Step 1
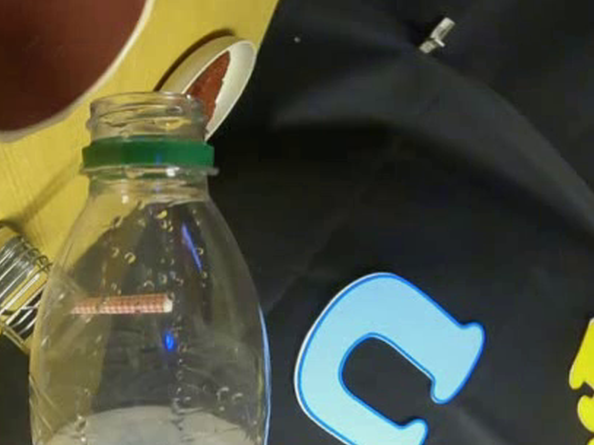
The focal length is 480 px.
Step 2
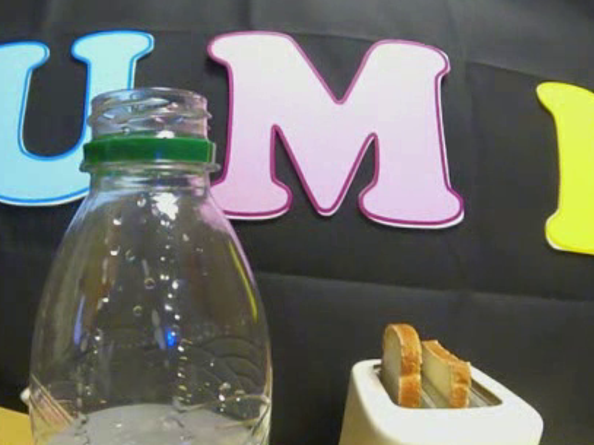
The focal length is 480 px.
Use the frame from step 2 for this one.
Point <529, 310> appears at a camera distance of 60.6 centimetres.
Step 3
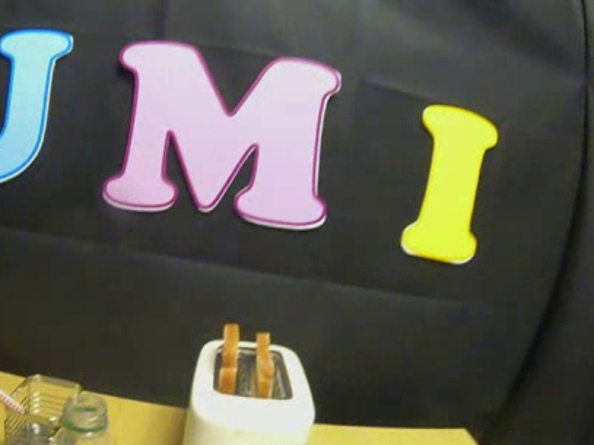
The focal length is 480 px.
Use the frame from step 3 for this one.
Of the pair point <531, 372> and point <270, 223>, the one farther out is point <531, 372>.
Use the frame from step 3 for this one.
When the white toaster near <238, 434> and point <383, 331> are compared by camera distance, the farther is point <383, 331>.
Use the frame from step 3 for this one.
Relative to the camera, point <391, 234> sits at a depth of 79.9 centimetres.
